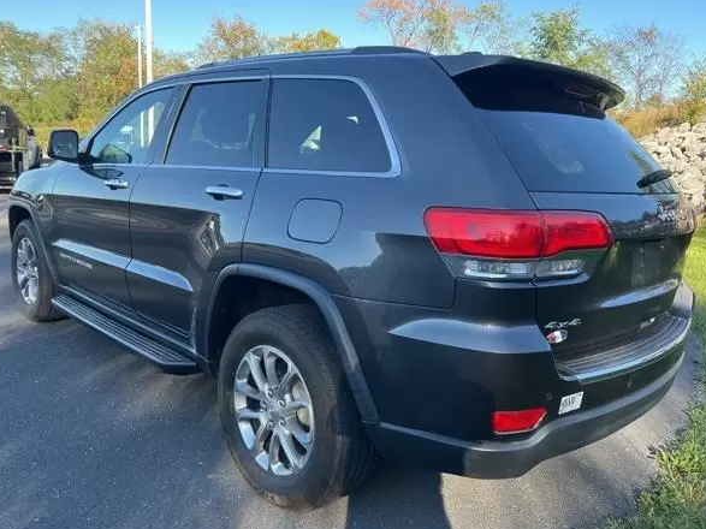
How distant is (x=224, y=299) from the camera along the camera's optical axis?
3.12 m

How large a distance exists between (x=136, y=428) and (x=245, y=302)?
1057mm

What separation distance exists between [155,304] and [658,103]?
20875 mm

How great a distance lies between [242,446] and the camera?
9.99 feet

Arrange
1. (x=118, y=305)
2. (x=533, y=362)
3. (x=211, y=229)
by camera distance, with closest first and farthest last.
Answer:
(x=533, y=362), (x=211, y=229), (x=118, y=305)

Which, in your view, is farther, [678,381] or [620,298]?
[678,381]

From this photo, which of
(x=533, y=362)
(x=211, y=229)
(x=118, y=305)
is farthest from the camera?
(x=118, y=305)

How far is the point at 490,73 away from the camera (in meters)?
2.56

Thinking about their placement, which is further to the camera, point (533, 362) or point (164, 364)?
point (164, 364)

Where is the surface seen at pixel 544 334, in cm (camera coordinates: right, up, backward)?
(67, -25, -225)

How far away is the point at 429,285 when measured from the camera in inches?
88.3

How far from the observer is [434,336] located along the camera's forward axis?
2.23 metres

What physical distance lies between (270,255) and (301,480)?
0.97 metres

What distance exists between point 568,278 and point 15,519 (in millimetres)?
2452

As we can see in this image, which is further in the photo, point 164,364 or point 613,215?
point 164,364

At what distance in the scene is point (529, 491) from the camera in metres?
3.11

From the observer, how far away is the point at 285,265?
2698 millimetres

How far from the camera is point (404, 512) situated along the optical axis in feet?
9.47

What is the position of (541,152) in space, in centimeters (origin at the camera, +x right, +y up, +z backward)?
(72, 43, -247)

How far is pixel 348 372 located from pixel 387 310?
32cm

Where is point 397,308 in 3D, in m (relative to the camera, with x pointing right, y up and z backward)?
(0.16, -0.16, -2.31)

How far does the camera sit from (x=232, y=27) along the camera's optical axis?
126ft

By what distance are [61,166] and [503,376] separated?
3.90 metres
